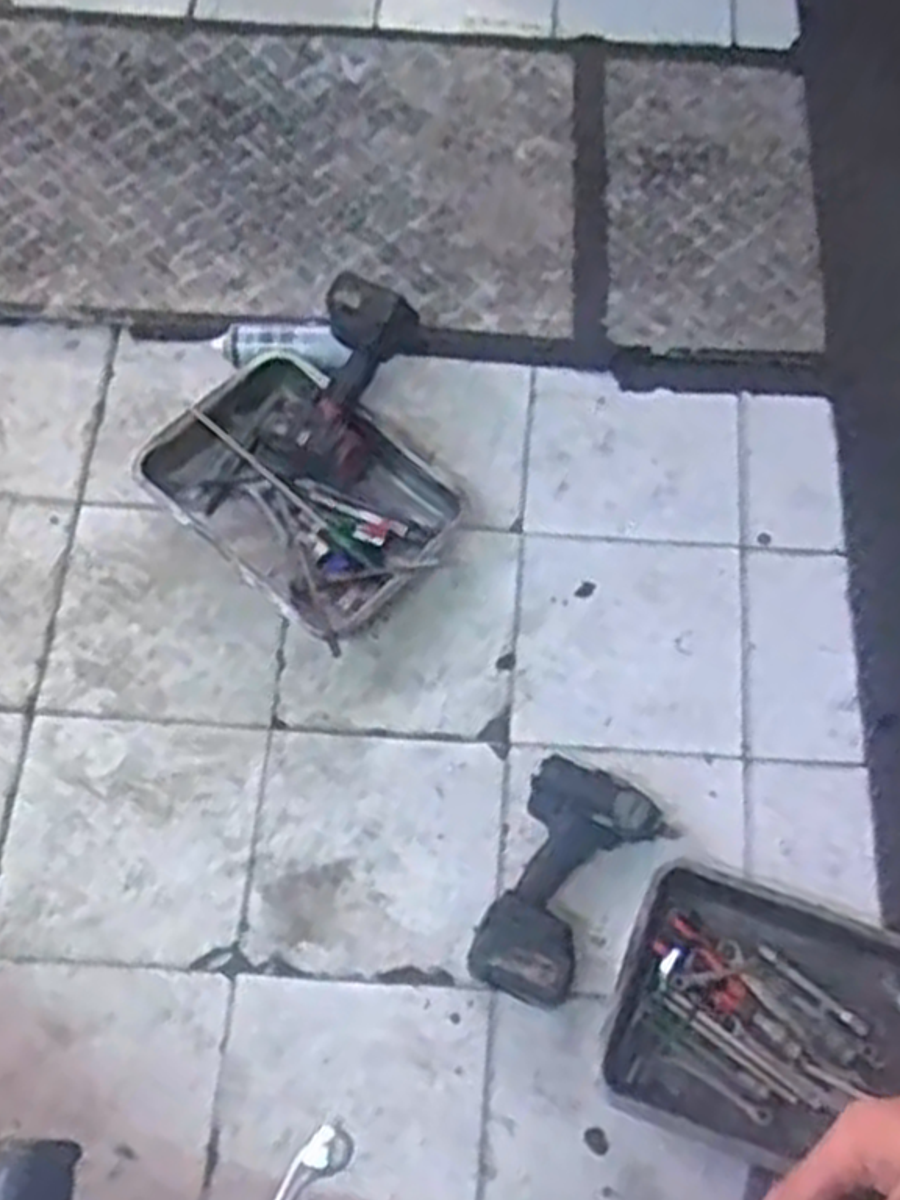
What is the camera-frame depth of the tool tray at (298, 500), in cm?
165.1
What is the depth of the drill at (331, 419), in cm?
167.3
